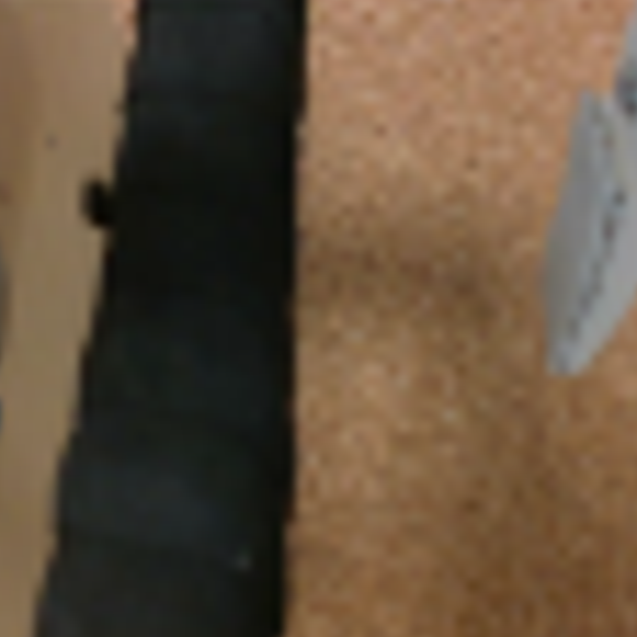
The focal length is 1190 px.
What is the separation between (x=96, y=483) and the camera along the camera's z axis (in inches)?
5.78

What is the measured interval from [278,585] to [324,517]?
0.166m

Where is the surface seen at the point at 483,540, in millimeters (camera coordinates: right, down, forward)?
(41, 56, 301)

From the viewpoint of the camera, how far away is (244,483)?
0.147 m

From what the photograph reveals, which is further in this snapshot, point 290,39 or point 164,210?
point 290,39

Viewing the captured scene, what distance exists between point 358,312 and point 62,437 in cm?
9.4

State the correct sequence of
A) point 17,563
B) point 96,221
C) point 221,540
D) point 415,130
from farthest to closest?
point 415,130 → point 17,563 → point 96,221 → point 221,540

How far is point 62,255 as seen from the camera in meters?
0.305

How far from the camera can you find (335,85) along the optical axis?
0.393 metres

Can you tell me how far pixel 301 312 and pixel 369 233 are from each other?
0.034 m

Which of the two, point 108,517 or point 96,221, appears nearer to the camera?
point 108,517

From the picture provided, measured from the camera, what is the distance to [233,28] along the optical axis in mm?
188

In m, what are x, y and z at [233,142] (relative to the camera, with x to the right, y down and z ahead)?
(-0.013, -0.026, 0.176)

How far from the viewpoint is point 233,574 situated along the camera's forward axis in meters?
0.140

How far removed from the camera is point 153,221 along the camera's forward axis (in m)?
0.168

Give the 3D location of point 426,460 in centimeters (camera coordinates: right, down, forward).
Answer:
(2.8, 3.7, 31.5)

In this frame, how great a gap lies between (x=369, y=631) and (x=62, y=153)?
0.472 ft

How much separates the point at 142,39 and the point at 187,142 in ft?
0.082

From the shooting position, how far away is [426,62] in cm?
39.2

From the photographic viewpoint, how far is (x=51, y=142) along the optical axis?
0.989 feet

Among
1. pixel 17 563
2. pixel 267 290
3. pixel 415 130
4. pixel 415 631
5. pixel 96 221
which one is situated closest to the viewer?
pixel 267 290

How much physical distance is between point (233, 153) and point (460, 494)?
0.158 metres

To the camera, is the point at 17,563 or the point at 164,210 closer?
the point at 164,210
